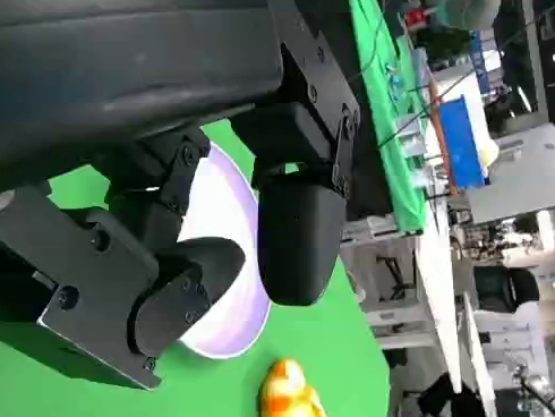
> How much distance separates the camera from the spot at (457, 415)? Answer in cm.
289.2 cm from the camera.
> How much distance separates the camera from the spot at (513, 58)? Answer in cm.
453.1 cm from the camera.
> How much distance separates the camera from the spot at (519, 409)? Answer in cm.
261.8 cm from the camera.
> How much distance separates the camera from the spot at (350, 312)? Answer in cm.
74.5 cm from the camera.
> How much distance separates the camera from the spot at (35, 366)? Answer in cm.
24.8 cm from the camera.
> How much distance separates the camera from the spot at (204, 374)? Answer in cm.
37.6 cm from the camera.
